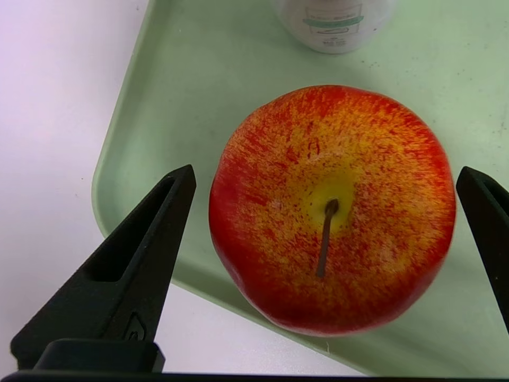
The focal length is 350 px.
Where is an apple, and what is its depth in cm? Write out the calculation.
Location: (332, 210)
Endpoints: (301, 333), (362, 90)
Apparent size = sqrt((362 - 301)^2 + (333 - 90)^2) = 251 px
Actual size: about 7.3 cm
Distance = focal length * actual size / apparent size = 350 * 7.3 / 251 = 10.2 cm
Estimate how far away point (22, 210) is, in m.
0.18
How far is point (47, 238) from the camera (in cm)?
18.0
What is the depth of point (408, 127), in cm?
9.4
